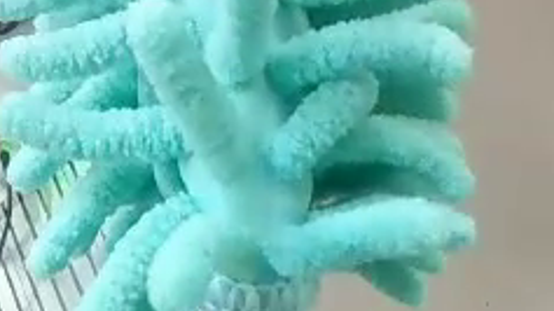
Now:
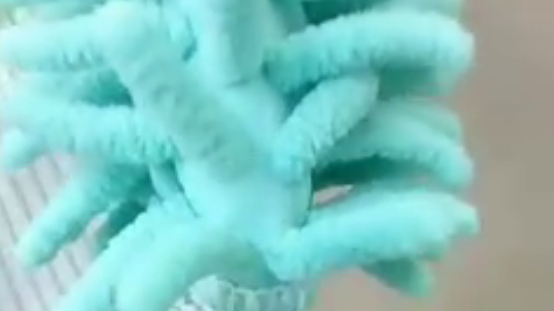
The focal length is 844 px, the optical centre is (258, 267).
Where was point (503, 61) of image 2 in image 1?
out of view
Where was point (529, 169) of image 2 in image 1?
out of view
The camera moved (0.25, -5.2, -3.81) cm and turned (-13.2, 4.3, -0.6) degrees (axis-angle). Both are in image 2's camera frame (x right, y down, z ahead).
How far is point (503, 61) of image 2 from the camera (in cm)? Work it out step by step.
Same point in image 1: out of view, so can't triangulate
Depth by eye ≈ 67.8 cm
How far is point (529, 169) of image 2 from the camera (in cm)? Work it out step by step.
Same point in image 1: out of view, so can't triangulate
Depth by eye ≈ 65.8 cm
